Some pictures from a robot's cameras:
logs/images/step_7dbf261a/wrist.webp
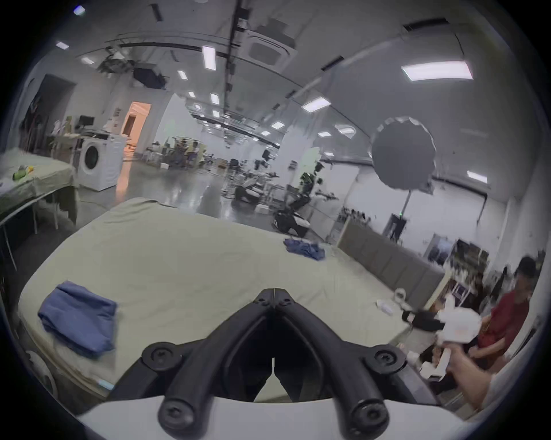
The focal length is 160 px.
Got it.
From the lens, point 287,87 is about 5.53 m away.
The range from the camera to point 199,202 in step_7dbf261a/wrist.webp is 3.06 m.
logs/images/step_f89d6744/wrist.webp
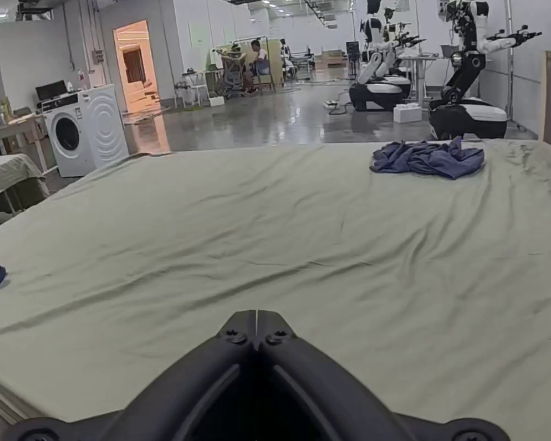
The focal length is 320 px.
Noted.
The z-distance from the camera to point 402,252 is 0.54 m.
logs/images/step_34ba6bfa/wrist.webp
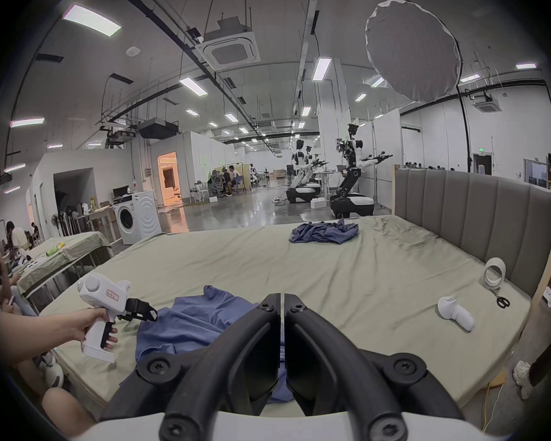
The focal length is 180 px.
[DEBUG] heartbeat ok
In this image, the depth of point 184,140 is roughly 6.42 m.
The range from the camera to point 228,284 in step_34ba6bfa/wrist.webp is 0.55 m.
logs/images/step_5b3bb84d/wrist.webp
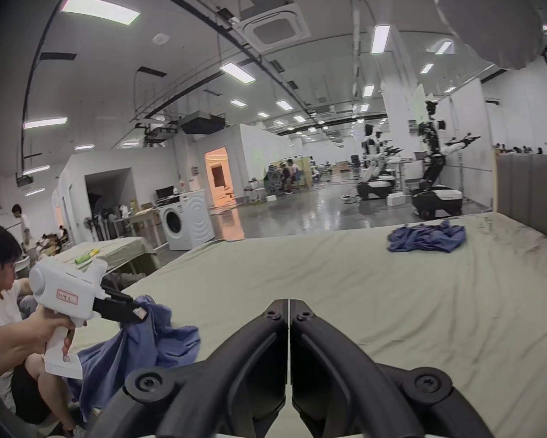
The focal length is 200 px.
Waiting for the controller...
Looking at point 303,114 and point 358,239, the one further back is point 303,114.
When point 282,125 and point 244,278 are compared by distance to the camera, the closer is point 244,278.
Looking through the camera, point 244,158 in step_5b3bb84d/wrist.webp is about 7.24 m away.
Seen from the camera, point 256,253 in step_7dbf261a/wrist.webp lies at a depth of 0.89 m.
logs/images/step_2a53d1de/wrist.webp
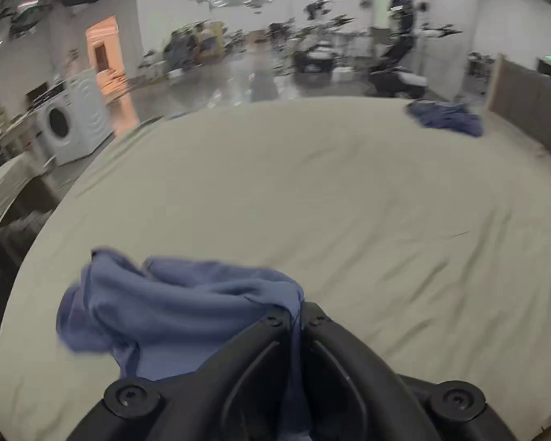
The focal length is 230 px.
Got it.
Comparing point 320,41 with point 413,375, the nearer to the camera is point 413,375.
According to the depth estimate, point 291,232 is 0.37 m from the camera.
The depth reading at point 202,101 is 2.68 m.
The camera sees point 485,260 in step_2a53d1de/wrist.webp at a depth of 0.28 m.
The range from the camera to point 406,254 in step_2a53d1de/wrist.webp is 0.32 m.
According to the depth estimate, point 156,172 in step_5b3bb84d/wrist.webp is 6.90 m from the camera.
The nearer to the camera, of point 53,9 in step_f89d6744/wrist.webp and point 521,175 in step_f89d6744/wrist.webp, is point 521,175 in step_f89d6744/wrist.webp.
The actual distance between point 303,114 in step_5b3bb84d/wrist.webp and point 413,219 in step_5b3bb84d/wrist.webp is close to 7.00 m.
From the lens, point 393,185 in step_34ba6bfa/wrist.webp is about 1.09 m away.
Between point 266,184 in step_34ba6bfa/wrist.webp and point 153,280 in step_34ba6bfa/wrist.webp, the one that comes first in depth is point 153,280 in step_34ba6bfa/wrist.webp.
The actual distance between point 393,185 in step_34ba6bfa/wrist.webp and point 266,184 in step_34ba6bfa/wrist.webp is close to 6.52 m.
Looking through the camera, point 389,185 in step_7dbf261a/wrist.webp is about 1.55 m away.
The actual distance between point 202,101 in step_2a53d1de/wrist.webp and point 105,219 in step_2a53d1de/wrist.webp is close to 2.79 m.
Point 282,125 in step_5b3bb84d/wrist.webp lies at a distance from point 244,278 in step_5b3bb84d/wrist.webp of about 8.27 m.
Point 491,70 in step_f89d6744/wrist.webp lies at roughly 3.06 m from the camera.
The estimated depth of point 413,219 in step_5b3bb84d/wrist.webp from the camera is 2.20 m.
